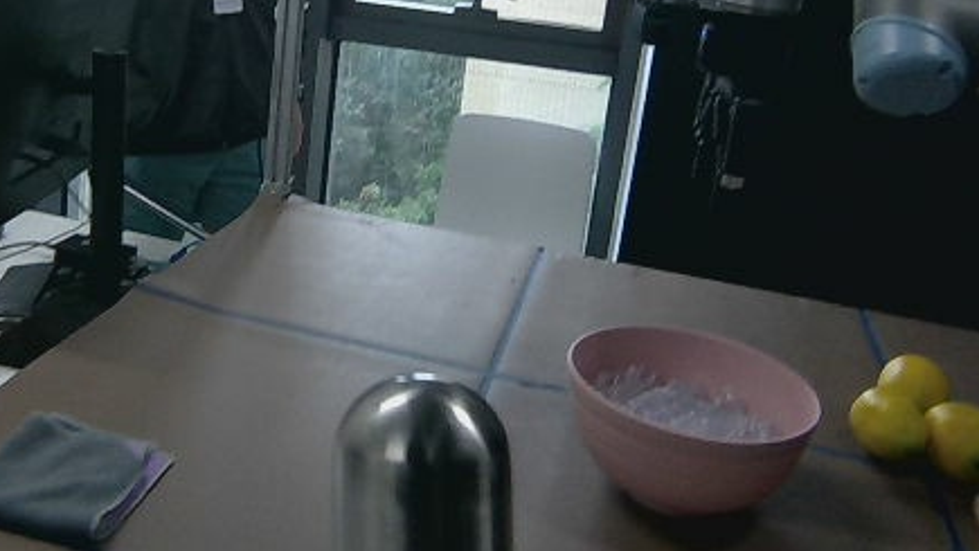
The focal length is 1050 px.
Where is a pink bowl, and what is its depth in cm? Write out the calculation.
Location: (676, 471)
Edge pixels: (579, 420), (818, 420)
Span in pixels = 818 - 579 = 239 px
True span: about 18.3 cm
Distance from the camera = focal length * true span / span in pixels = 1050 * 18.3 / 239 = 80.4 cm
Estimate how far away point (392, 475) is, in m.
0.14
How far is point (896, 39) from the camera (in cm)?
75.8
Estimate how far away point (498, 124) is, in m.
2.42
